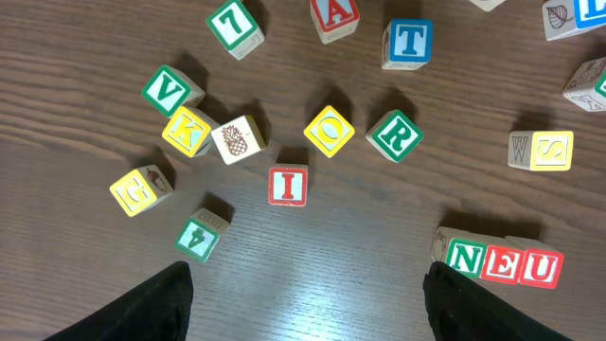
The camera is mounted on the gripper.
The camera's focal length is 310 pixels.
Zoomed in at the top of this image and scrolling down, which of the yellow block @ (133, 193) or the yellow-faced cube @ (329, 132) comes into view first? The yellow-faced cube
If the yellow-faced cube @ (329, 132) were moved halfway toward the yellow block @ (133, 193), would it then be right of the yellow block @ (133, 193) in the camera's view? Yes
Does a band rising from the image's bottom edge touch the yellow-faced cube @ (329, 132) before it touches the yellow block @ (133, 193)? No
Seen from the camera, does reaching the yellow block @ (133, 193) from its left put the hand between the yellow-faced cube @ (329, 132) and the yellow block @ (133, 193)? No
